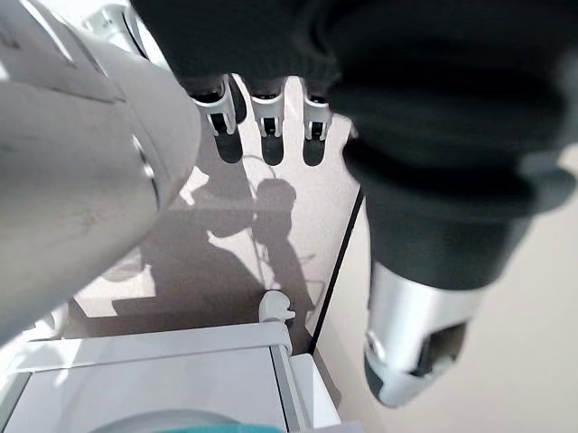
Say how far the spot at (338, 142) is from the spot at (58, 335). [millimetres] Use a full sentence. distance from the spot at (338, 142) to the spot at (58, 335) is roughly 805mm
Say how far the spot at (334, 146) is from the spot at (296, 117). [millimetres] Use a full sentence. distance from the spot at (334, 146) to the spot at (296, 117) is roughly 118mm
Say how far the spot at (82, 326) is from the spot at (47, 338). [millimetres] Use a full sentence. distance from the spot at (82, 326) to the spot at (47, 338) is roughly 141mm
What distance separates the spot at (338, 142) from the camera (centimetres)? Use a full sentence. Measured from the camera, the spot at (338, 142) is 69.5cm away.
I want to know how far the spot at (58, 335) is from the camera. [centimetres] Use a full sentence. The distance between the lens and the spot at (58, 335) is 64.9cm.
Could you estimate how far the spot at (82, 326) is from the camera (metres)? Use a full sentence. Relative to the camera, the spot at (82, 326) sits at a depth of 0.765m.
